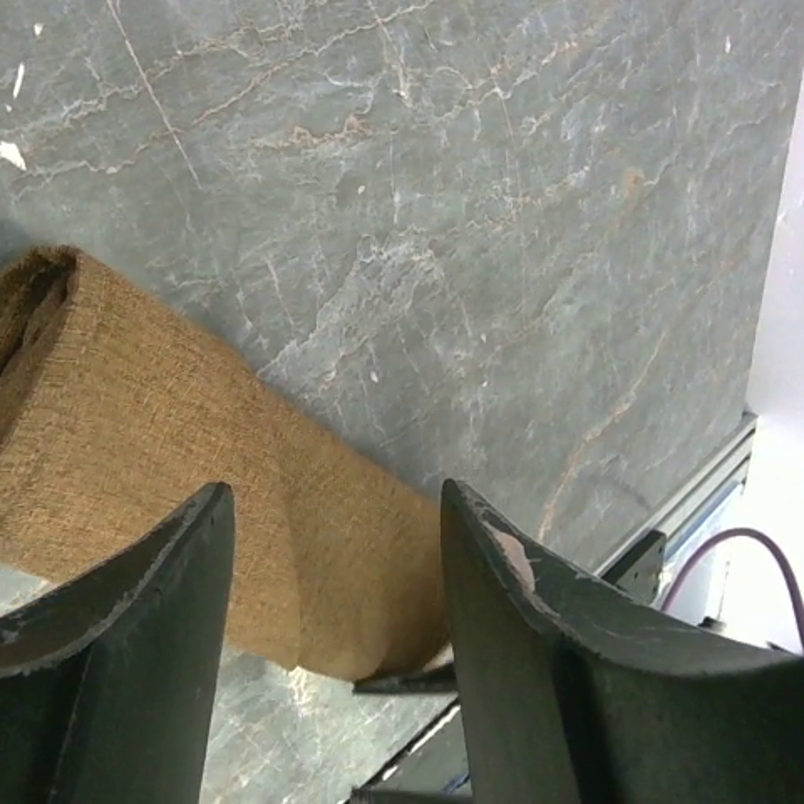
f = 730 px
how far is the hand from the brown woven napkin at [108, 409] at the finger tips 2.9 in
